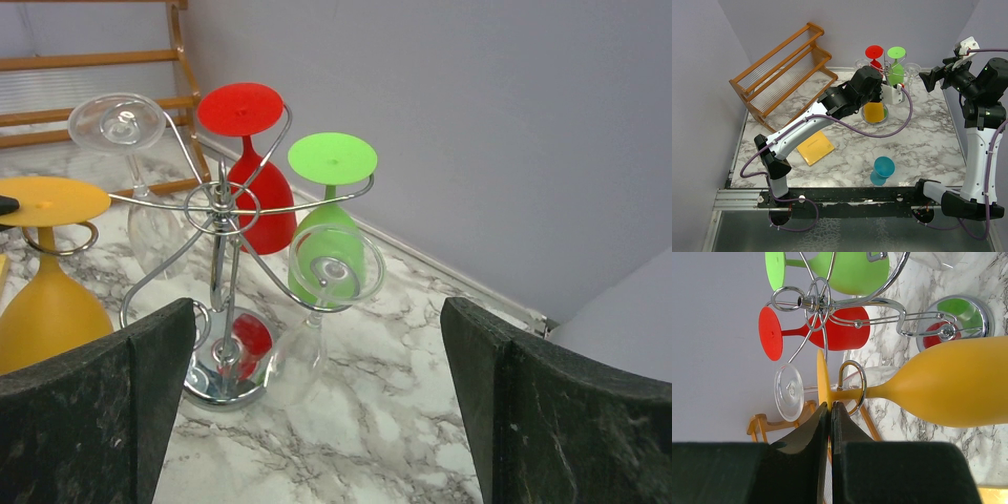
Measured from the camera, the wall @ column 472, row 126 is 56.1 centimetres away.
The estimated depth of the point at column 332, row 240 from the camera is 30.2 centimetres.
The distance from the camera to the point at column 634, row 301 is 56.8 centimetres.
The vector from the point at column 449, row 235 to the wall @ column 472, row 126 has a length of 20.9 centimetres.
